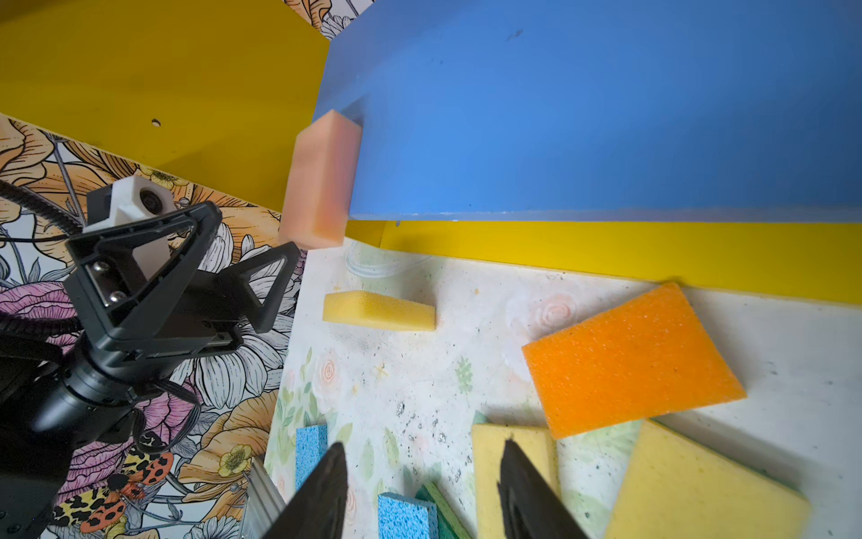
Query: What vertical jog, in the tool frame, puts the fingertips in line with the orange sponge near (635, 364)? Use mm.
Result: Down: 47 mm.
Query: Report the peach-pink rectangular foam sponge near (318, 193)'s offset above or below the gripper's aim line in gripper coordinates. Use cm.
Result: Up: 4.0 cm.
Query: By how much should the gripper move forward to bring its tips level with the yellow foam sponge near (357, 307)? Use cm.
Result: Roughly 18.3 cm.
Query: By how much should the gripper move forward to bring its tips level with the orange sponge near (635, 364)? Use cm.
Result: Roughly 9.5 cm.
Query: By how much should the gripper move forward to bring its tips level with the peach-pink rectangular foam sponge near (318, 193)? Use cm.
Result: Roughly 18.8 cm.
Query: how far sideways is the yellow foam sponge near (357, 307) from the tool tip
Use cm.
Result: Left: 5.8 cm.
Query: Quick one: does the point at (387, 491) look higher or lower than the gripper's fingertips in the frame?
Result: Lower.
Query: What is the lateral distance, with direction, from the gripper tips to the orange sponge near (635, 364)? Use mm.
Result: Right: 145 mm.
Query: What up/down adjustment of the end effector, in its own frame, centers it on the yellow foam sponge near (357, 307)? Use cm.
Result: Down: 5.7 cm.
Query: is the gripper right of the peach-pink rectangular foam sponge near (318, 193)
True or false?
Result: True.
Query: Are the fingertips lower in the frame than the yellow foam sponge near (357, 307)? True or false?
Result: True.
